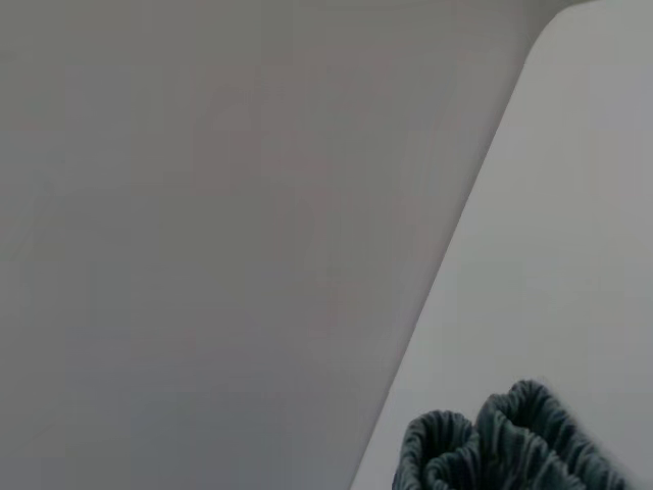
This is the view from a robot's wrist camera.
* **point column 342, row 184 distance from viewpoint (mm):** 374
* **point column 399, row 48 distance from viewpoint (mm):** 366
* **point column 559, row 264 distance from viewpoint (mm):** 293
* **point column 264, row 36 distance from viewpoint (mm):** 337
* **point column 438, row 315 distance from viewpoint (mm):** 389
